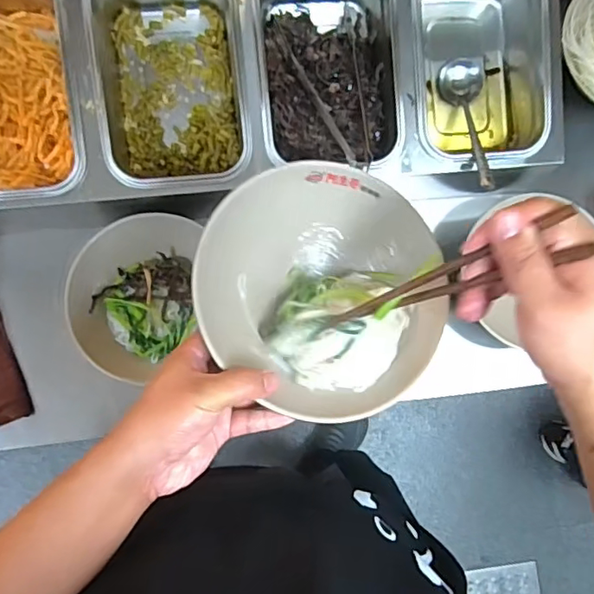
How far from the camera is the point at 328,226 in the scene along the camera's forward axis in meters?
0.50

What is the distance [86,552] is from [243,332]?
0.20 m

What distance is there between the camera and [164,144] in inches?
28.85

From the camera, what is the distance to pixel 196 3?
2.386ft

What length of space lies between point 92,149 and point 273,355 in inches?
14.21

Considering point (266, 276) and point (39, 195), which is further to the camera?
point (39, 195)

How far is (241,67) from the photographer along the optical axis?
662 millimetres

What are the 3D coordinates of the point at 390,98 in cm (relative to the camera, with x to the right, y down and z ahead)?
(11.5, -24.3, 69.7)

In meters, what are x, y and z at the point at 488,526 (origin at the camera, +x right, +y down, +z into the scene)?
(0.559, 0.667, 1.552)

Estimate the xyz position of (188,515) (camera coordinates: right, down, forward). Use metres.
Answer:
(-0.086, 0.175, 0.432)

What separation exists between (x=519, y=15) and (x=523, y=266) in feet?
1.75

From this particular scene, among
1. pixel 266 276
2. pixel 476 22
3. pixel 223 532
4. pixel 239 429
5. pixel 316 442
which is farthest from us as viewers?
pixel 316 442

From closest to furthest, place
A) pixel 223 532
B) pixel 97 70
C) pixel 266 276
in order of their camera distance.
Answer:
pixel 223 532 → pixel 266 276 → pixel 97 70

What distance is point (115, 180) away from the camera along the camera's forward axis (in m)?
0.67

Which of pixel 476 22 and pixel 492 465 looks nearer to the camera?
pixel 476 22

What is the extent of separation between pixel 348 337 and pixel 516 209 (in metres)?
0.17

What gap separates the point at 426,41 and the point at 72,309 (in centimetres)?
57.0

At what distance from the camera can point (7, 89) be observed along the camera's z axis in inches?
26.75

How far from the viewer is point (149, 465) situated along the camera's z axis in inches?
15.27

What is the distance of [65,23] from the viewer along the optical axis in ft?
2.08

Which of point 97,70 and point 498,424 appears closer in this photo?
point 97,70

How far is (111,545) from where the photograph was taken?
39.1cm

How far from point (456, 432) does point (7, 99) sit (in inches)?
52.95
